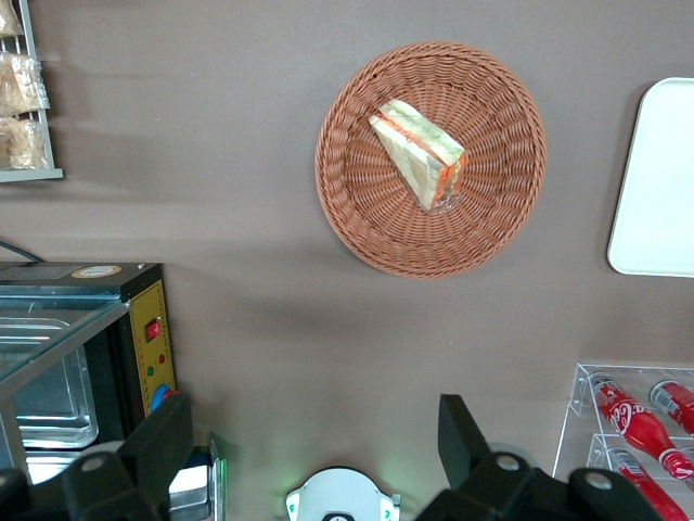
Q: What's nearer the camera in this picture, the round reddish-brown basket at (358, 221) or the sandwich at (421, 154)?
Options: the round reddish-brown basket | the sandwich
A: the sandwich
Q: Does the round reddish-brown basket at (358, 221) fit in 100 mm of space side to side?
Options: Yes | No
A: No
Q: How far is the cream tray at (655, 185) from where the picture was taken?
Options: 1253 mm | 581 mm
A: 581 mm
Q: For this image, determine the depth of the steel pan at (65, 408).
Options: 1202 mm | 592 mm | 291 mm
A: 592 mm
